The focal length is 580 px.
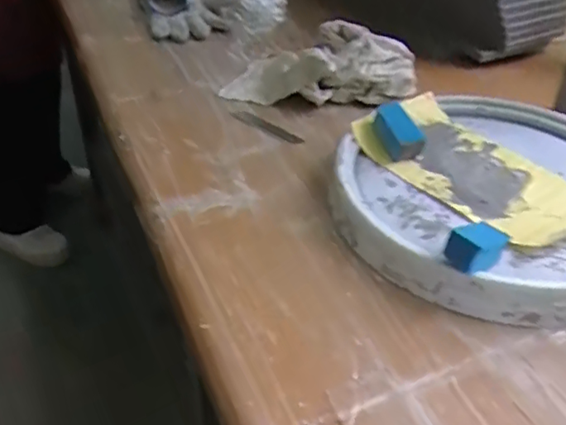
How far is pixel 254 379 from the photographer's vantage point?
39.4 centimetres

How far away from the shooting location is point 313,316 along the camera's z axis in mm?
436

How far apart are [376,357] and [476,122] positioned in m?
0.35

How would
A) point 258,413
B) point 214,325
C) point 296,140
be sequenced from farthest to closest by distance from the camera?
1. point 296,140
2. point 214,325
3. point 258,413

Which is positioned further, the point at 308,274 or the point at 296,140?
the point at 296,140

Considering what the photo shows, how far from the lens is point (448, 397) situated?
38.7 centimetres

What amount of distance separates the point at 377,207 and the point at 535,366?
0.18 metres

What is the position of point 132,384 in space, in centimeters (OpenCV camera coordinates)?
(-35.9, 41.3, 139.0)

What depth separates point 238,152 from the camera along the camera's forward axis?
60.5 centimetres

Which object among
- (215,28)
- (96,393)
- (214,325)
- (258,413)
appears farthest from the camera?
(96,393)

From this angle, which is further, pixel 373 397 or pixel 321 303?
pixel 321 303

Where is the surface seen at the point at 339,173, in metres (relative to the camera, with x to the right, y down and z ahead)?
(0.051, -0.035, 0.521)

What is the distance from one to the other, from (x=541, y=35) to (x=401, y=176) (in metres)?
0.42

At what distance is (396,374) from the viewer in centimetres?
40.1

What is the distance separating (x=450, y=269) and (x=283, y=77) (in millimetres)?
350

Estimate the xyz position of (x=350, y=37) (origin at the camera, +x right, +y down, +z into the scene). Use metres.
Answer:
(0.081, -0.211, 0.700)

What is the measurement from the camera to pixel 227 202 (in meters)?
0.54

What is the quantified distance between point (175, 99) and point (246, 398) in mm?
395

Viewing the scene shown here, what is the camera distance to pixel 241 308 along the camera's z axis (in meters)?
0.45

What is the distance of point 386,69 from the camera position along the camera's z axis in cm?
67.7

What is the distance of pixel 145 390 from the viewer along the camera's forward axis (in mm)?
1391

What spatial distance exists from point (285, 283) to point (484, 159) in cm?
25.4

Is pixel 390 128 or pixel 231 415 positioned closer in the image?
pixel 231 415
